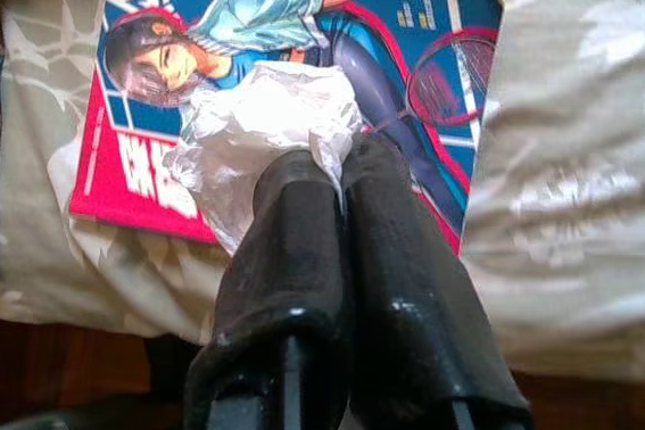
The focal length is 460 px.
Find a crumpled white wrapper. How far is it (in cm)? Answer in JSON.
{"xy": [255, 126], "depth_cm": 9.6}
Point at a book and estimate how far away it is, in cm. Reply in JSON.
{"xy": [437, 40], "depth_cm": 24.5}
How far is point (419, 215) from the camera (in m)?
0.068
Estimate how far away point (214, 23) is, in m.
0.257
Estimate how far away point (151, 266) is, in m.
0.282
